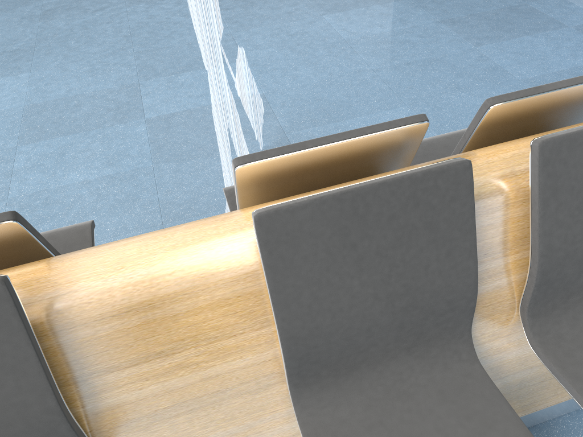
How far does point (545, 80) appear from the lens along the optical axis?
3.02m

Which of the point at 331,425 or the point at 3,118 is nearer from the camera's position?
the point at 331,425

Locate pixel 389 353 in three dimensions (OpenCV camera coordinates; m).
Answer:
(0.24, 0.33, 1.25)

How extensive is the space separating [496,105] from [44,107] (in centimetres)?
291

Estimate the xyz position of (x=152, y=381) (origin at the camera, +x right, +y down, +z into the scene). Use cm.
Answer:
(-32, 37, 116)

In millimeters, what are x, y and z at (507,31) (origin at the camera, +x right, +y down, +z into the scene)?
(1517, -1317, 3544)

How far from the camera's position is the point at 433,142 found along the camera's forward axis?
6.42 feet

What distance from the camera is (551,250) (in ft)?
4.00

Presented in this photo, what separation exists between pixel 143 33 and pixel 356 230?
11.5 feet

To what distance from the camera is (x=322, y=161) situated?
48.7 inches

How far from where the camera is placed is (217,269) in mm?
1103

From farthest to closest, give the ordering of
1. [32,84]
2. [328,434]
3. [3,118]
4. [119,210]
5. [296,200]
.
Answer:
[32,84] → [3,118] → [119,210] → [328,434] → [296,200]

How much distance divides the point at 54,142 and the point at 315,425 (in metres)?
2.41

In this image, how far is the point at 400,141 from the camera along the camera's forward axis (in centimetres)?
126

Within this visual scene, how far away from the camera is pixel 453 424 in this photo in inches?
46.3

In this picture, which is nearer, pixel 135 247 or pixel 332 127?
pixel 135 247

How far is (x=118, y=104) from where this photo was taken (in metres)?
3.18

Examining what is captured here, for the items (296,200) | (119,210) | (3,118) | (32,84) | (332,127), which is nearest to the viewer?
(296,200)

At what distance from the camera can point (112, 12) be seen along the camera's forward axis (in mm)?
4370

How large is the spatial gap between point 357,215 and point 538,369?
0.83 m

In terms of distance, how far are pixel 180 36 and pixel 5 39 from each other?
58.6 inches

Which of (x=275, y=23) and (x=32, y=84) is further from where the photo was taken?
(x=275, y=23)

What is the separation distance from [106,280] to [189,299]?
18 cm
